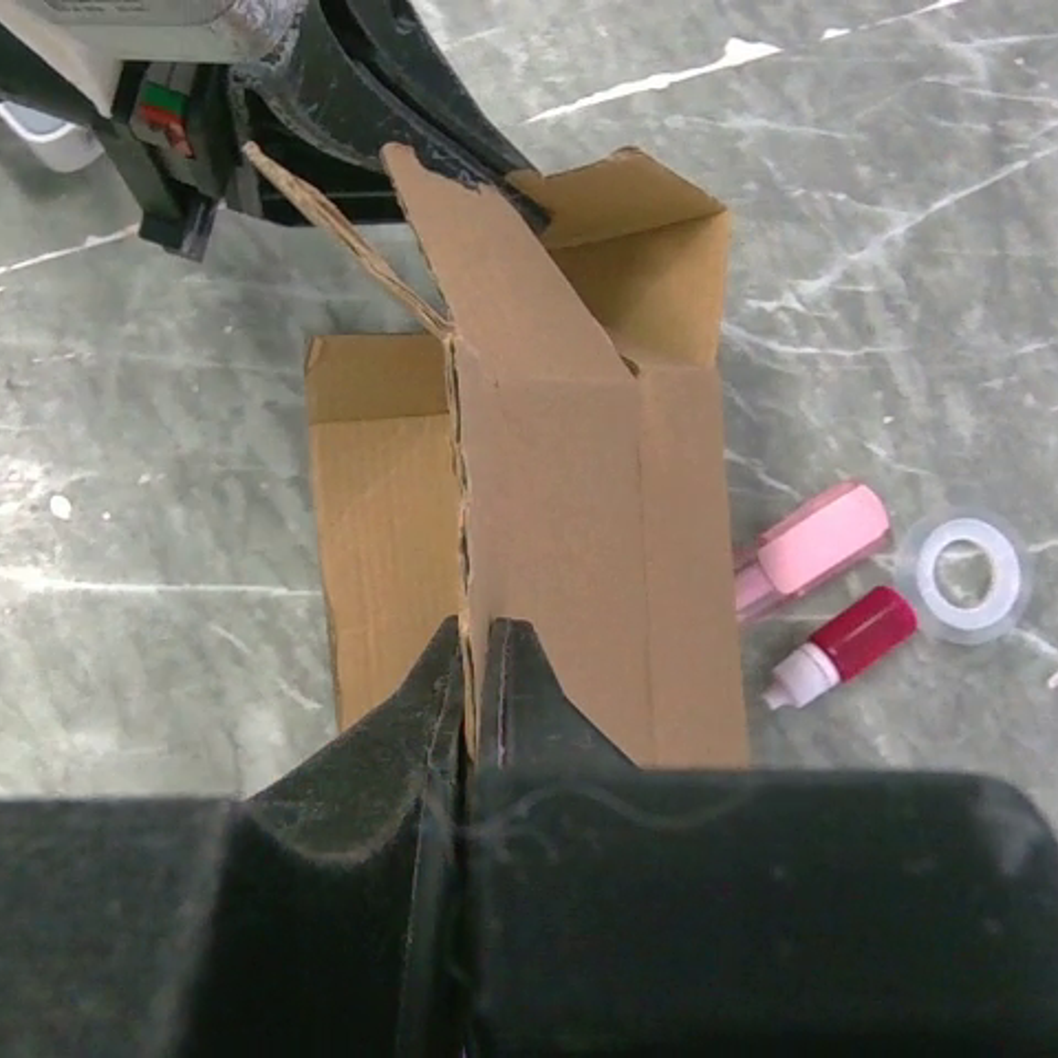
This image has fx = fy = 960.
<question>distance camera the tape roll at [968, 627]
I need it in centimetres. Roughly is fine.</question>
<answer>Approximately 34 cm</answer>
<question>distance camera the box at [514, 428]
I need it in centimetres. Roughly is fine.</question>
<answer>Approximately 15 cm</answer>
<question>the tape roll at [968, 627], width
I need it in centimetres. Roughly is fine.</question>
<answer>Approximately 5 cm</answer>
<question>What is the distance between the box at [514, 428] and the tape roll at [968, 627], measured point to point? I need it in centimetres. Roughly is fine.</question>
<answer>Approximately 25 cm</answer>
